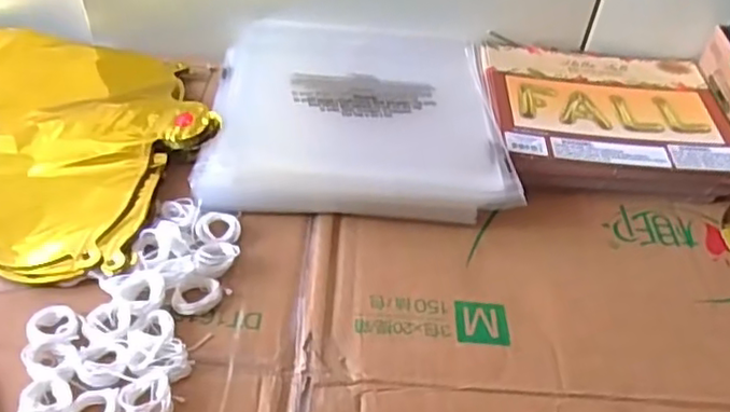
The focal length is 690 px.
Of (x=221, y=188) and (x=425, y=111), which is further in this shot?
(x=425, y=111)

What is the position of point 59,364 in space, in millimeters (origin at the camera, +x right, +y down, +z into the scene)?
(-173, 90, 390)

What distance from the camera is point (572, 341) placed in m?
0.435

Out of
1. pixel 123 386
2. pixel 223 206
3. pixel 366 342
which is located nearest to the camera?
pixel 123 386

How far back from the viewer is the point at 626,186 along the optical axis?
0.535 meters

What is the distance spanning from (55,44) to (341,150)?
1.054ft

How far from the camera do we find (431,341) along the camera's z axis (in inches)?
16.87

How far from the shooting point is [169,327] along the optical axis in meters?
0.419

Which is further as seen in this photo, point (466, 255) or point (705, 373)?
point (466, 255)

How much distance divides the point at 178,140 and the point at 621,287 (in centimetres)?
33.9

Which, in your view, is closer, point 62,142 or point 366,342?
point 366,342

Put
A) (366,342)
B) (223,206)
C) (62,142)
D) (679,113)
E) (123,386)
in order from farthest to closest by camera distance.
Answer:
(679,113) → (62,142) → (223,206) → (366,342) → (123,386)

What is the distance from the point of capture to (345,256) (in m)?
0.477

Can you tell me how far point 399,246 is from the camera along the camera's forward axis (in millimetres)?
487

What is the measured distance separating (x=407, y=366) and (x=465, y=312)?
58 mm

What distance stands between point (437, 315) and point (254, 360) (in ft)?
0.392

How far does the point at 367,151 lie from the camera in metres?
0.526

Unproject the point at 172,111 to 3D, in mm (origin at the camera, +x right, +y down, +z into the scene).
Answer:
(-152, -75, 544)

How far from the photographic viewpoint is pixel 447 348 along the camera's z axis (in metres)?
0.425

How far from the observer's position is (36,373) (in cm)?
38.6

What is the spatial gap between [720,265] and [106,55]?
571mm

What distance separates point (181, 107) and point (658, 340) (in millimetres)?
387

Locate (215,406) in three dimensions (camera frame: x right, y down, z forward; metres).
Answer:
(-0.084, 0.113, 0.388)
